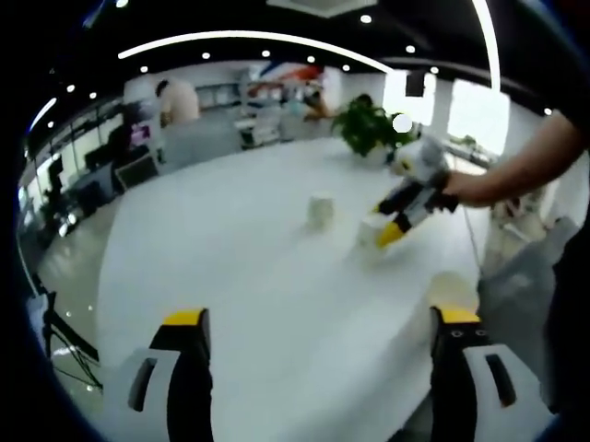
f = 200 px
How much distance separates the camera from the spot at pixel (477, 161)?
211.4 centimetres.
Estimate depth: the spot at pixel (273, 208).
50.9 centimetres.
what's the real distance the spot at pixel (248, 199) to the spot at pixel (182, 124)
74.1 centimetres.
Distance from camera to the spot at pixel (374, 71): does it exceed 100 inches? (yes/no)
Yes.
